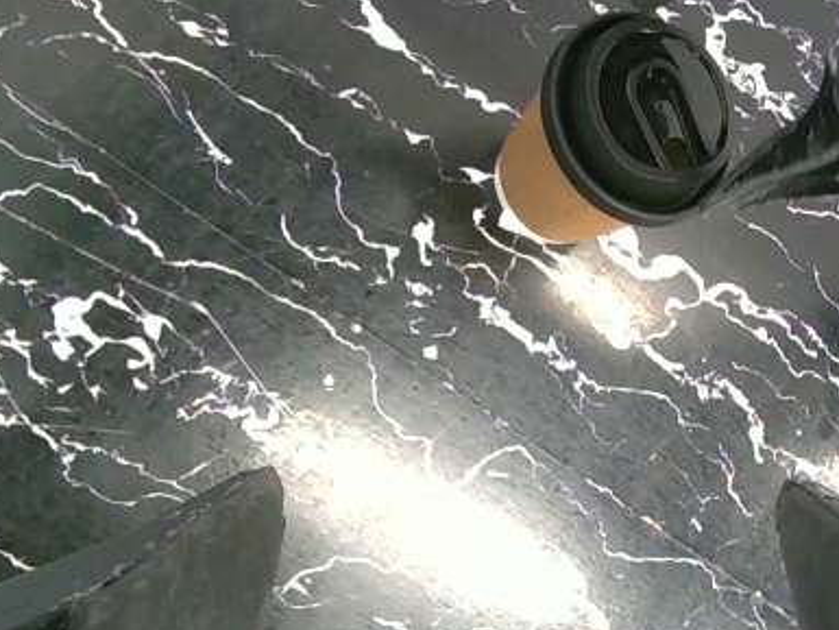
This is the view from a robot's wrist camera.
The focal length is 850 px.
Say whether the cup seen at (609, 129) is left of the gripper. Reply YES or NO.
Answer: NO
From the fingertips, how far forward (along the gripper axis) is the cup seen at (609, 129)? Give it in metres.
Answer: 0.210 m
